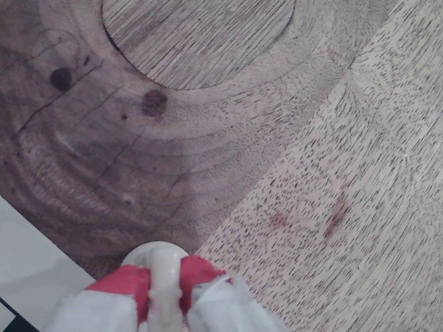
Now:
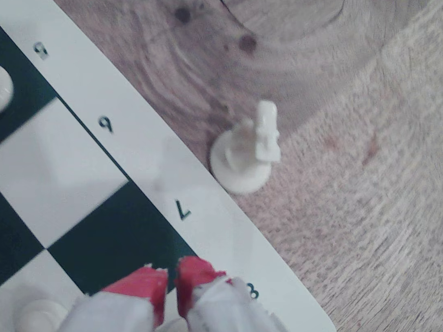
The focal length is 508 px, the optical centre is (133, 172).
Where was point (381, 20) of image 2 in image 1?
[346, 16]
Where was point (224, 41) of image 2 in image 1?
[120, 107]
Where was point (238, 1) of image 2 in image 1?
[139, 39]
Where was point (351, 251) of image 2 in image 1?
out of view
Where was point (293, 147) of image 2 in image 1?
[225, 238]
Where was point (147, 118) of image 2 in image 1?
[30, 239]
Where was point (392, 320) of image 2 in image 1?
out of view
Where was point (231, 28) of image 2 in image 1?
[130, 85]
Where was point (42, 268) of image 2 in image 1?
out of view
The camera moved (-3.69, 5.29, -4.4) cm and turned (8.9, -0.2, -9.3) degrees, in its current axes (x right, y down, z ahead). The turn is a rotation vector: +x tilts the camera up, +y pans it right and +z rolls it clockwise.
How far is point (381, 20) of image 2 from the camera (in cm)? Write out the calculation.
In image 1: (346, 16)
Lens distortion: too large to triangulate
Estimated depth ≈ 19.3 cm
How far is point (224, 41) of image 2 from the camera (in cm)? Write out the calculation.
In image 1: (120, 107)
Lens distortion: too large to triangulate
Estimated depth ≈ 18.4 cm
